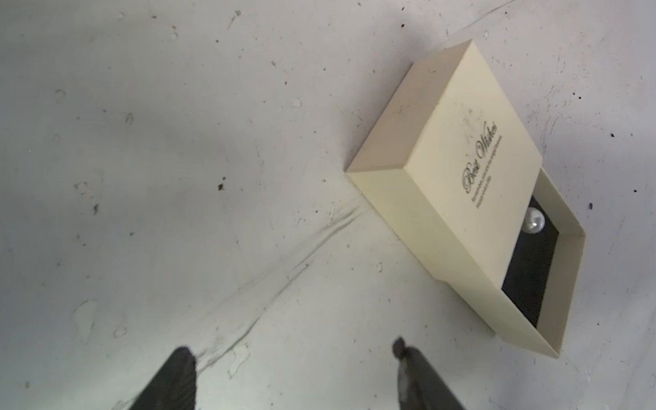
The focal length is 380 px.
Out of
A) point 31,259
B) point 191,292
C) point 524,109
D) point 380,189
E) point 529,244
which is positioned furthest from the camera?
point 524,109

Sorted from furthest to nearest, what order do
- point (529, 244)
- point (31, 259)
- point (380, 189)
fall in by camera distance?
point (529, 244), point (380, 189), point (31, 259)

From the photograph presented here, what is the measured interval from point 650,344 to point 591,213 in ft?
0.489

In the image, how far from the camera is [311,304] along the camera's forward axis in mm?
170

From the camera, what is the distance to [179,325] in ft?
0.453

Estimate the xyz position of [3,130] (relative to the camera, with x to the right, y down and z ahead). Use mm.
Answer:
(-96, -21, 105)

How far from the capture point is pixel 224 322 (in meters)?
0.148

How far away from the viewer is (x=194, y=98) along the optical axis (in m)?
0.138

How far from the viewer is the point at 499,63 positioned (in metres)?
0.261

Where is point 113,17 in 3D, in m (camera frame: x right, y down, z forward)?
(-0.074, -0.061, 0.121)

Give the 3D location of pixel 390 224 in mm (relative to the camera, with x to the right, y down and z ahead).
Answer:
(30, 8, 194)

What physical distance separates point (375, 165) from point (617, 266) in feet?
0.999

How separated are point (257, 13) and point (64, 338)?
129mm

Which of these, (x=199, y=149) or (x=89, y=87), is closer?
(x=89, y=87)

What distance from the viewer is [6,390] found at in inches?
4.32

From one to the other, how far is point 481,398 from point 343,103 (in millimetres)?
175

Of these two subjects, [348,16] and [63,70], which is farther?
[348,16]

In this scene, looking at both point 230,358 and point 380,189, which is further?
point 380,189

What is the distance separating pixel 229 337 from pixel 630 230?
390 millimetres

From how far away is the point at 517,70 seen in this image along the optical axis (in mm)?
273

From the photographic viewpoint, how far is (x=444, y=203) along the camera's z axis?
16.5cm

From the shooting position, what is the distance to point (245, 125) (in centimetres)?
15.1

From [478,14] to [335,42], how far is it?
125 millimetres
